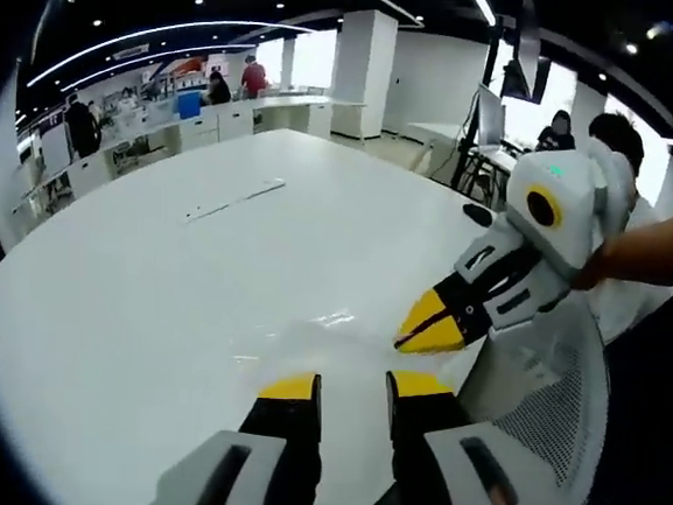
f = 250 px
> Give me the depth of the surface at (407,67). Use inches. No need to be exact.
The camera is 127 inches from the surface at (407,67).
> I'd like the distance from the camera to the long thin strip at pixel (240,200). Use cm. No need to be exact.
57 centimeters.
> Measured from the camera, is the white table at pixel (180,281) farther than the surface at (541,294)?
Yes
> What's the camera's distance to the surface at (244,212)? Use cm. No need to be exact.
About 52 centimeters.
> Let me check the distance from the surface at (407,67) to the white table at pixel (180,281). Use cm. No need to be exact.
I get 454 centimeters.
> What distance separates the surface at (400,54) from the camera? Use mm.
Maybe 3168 millimeters.
